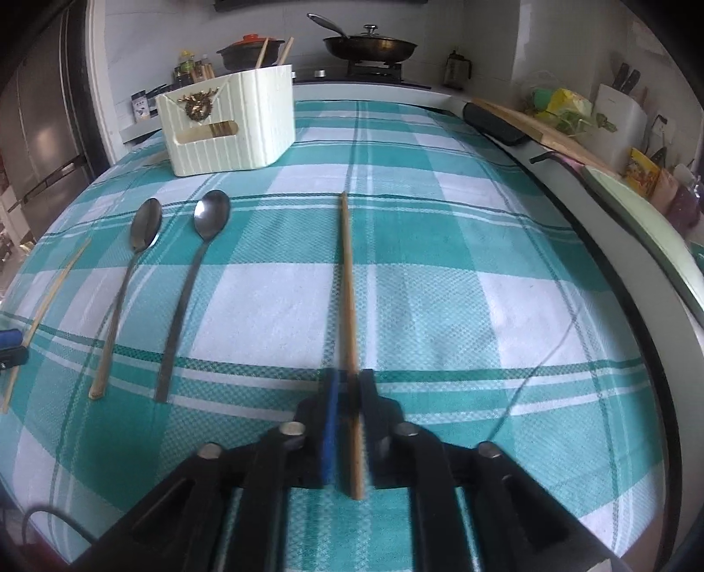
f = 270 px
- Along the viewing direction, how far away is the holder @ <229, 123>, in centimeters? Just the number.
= 23
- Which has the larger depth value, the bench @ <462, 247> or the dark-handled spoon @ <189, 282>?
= bench
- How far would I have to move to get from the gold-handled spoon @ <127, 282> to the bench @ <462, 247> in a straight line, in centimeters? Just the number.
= 27
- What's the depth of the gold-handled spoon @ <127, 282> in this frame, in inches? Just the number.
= 7
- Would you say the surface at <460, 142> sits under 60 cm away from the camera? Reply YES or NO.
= YES
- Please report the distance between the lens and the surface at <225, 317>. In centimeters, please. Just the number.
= 15
